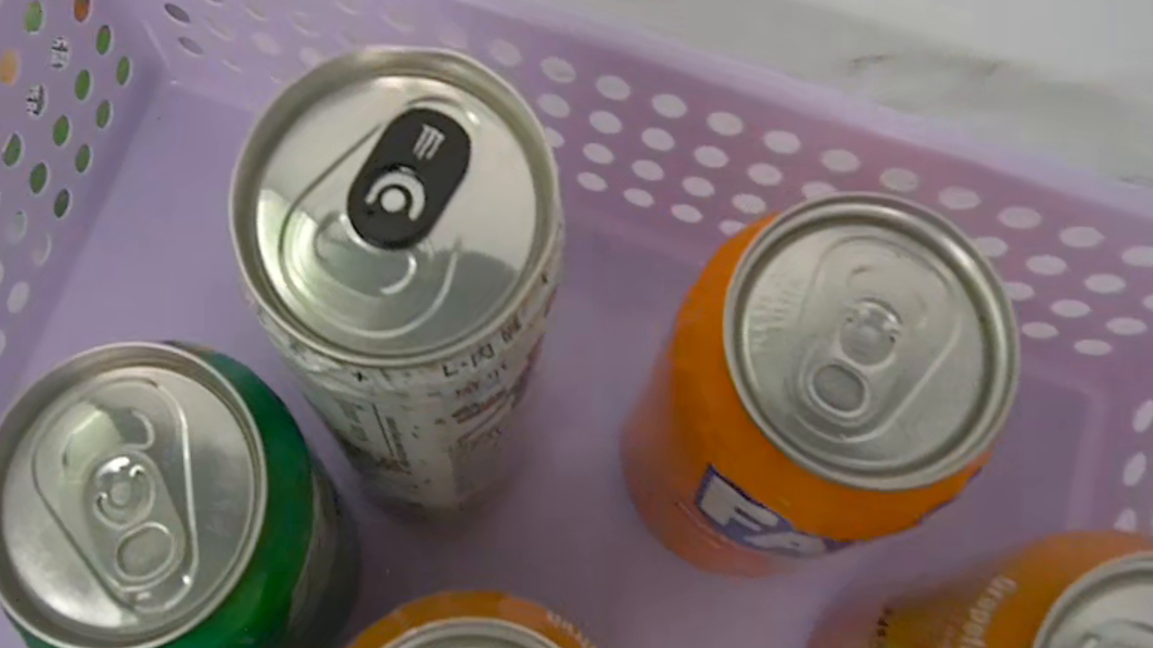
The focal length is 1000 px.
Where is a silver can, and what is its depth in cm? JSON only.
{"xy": [394, 192], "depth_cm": 17.0}
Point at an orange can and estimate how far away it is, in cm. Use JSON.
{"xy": [830, 391], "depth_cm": 18.8}
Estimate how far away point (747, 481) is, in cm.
19.5
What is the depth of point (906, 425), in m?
0.186
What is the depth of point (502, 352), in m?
0.179
